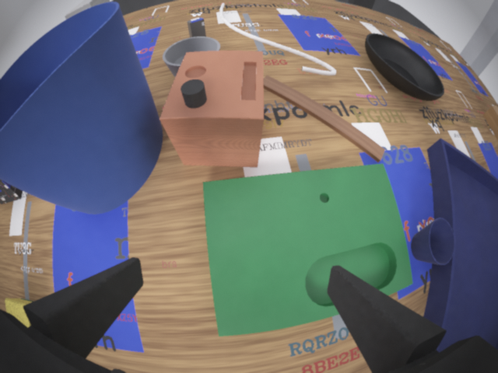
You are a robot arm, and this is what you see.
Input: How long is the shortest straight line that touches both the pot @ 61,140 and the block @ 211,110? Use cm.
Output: around 2 cm
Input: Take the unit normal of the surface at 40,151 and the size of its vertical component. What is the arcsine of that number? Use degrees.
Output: around 1°
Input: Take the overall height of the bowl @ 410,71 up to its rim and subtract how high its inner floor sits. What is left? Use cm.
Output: around 4 cm
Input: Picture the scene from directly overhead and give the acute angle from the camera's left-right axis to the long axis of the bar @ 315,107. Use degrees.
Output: around 38°
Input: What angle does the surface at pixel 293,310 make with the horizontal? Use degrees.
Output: around 0°
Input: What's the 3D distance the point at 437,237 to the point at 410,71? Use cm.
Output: around 32 cm
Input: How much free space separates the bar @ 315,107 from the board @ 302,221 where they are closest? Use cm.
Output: around 1 cm
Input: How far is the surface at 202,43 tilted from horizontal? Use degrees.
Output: around 77°
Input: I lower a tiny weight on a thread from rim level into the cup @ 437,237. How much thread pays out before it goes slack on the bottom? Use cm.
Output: around 3 cm
